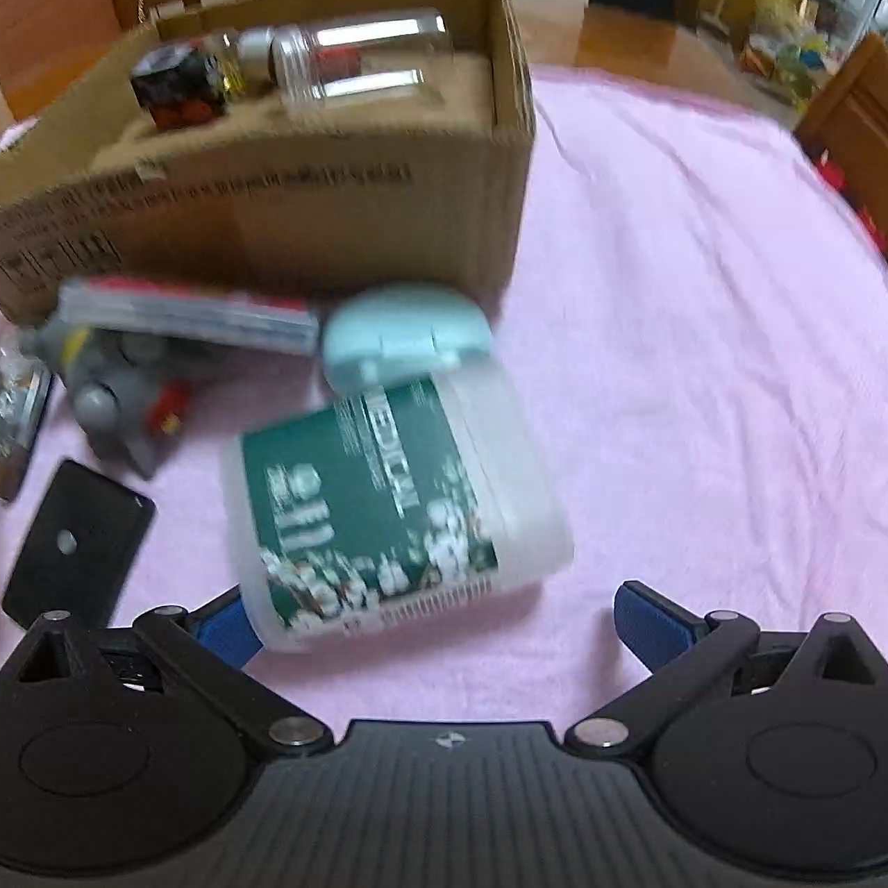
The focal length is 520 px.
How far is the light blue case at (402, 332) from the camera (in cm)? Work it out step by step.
Actual size ≈ 5.8 cm
Edges: (320, 354), (483, 311)
Size in the image = √((483 - 320)² + (354 - 311)²) = 169 px
Distance from the camera = focal length × actual size / size in the image = 520 × 5.8 / 169 = 17.8 cm
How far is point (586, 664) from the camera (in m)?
0.15
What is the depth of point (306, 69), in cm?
19.2
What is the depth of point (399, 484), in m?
0.12
